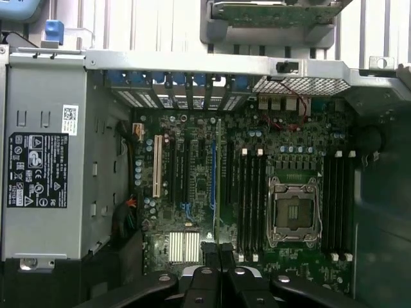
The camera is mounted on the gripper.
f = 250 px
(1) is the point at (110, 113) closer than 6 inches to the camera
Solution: No.
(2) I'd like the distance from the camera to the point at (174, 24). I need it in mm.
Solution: 384
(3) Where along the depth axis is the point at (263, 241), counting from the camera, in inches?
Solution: 14.4
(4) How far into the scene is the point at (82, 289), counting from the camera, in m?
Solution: 0.217
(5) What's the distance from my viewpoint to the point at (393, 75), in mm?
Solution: 239
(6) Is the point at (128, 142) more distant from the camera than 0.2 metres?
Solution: Yes.
